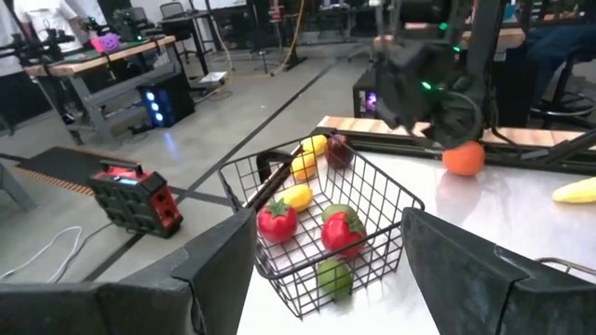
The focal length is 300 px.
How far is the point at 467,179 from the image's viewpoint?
1.979ft

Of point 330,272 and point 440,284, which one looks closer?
point 440,284

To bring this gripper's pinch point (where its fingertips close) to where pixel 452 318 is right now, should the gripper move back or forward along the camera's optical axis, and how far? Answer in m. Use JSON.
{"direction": "back", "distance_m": 0.032}

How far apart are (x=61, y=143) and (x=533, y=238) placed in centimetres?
436.8

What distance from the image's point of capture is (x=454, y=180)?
60.6 cm

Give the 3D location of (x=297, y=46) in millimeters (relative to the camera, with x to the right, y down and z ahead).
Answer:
(-64, -2295, 5551)

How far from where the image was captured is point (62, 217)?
7.296 ft

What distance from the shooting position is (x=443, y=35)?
36.0cm

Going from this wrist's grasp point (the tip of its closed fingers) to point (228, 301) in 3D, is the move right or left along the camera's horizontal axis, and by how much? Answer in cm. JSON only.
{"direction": "left", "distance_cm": 2.9}

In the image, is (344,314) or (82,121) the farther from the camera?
(82,121)

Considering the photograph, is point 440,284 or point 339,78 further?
point 339,78

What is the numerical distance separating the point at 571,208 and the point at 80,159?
369.8 cm

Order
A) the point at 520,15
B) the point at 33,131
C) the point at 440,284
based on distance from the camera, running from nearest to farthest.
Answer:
the point at 440,284 < the point at 520,15 < the point at 33,131

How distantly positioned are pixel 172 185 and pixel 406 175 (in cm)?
213.7

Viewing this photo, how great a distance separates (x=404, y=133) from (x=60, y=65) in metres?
3.253

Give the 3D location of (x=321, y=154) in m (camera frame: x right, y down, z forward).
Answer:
(0.051, -0.040, 0.748)

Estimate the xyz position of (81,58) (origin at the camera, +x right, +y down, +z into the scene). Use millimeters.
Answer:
(-2143, -1095, 2909)

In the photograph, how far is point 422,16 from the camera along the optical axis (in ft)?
1.218

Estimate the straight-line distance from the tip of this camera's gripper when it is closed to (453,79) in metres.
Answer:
0.385

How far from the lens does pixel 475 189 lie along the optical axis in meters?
0.576

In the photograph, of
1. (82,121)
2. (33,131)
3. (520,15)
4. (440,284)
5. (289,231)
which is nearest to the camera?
(440,284)

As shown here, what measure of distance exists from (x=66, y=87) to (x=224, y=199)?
2306mm

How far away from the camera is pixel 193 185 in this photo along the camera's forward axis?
2.338 m

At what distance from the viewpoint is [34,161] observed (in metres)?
3.169

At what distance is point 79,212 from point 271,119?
74.02 inches

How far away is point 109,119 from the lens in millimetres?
3136

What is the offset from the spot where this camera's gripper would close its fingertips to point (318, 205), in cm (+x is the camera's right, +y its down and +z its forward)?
(2.5, 5.0, 48.8)
